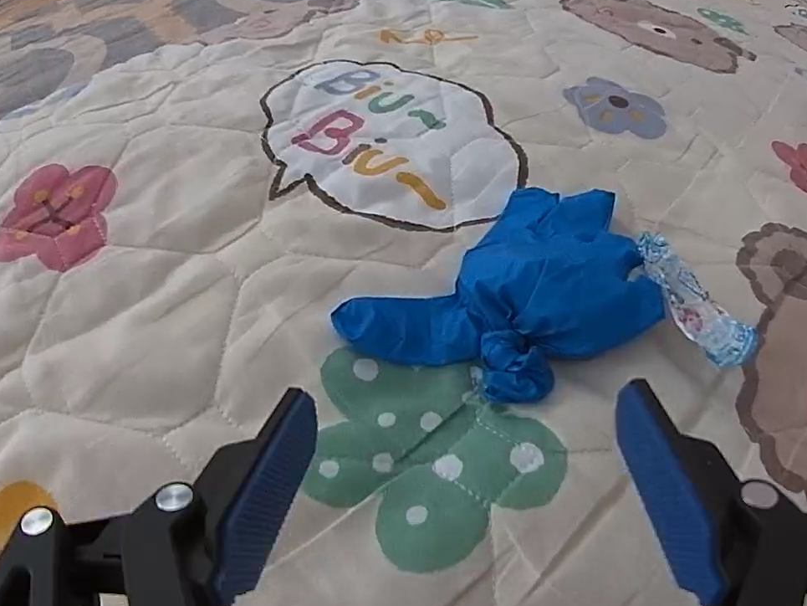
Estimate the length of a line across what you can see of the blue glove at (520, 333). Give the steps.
True size ≈ 6.5 cm
Edge pixels: (468, 252), (552, 383)
Size in the image = √((552 - 468)² + (383 - 252)²) = 156 px
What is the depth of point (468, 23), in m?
0.45
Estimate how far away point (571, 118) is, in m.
0.33
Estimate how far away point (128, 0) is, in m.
0.54
